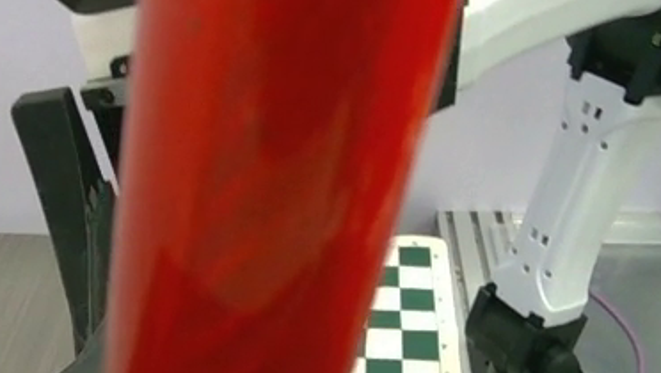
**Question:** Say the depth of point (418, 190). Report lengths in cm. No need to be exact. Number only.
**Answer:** 100

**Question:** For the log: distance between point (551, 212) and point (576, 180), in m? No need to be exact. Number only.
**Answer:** 0.03

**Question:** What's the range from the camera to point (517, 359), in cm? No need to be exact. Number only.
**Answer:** 65

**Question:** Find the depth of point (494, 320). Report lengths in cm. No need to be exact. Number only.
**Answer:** 67

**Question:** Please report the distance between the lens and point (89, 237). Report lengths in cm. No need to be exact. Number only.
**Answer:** 26

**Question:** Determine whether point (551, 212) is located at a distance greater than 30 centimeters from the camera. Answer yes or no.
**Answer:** Yes

